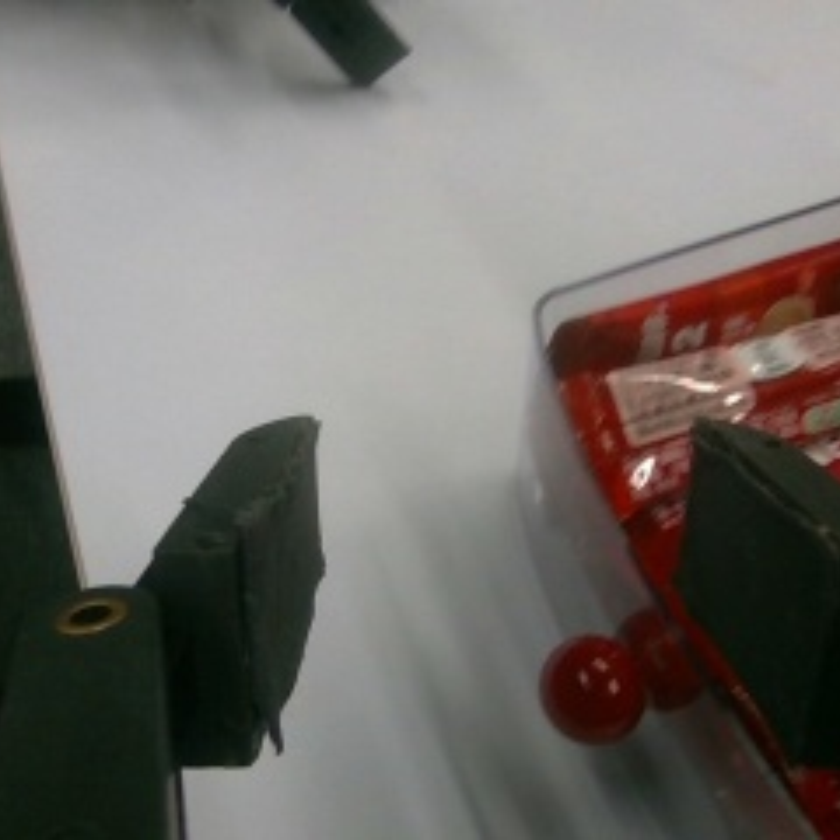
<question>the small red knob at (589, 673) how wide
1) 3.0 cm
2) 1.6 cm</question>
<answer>2) 1.6 cm</answer>
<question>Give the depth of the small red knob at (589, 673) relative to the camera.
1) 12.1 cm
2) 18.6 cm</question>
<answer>1) 12.1 cm</answer>
